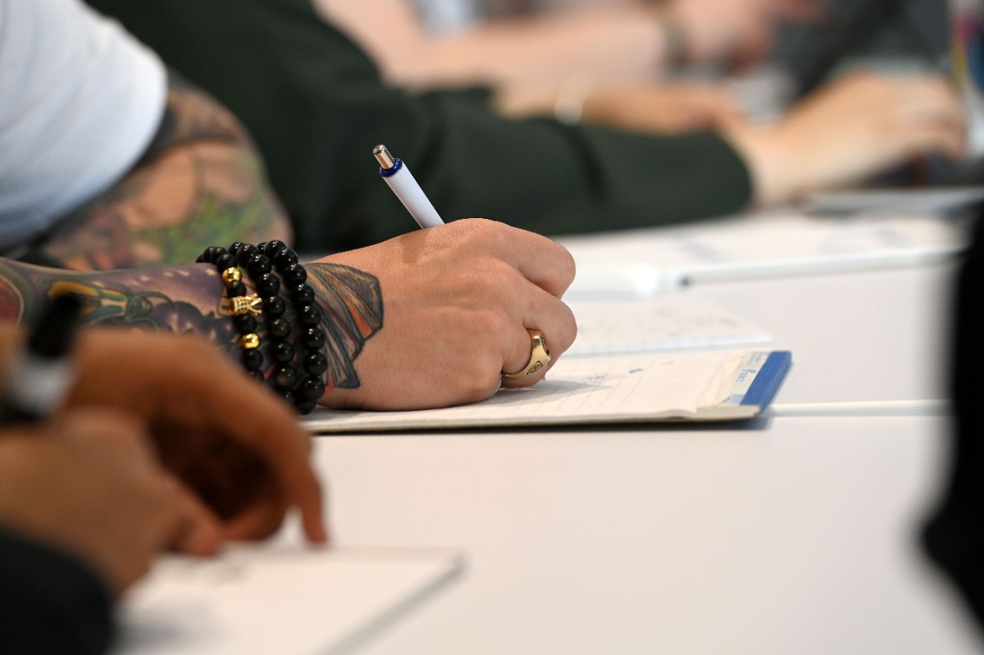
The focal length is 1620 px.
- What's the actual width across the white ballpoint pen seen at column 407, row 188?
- Maybe 1.0 centimetres.
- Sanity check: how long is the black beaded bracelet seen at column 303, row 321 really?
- Estimated 6.8 centimetres.
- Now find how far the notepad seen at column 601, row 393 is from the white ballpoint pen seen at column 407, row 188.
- Just about 11.9 centimetres.
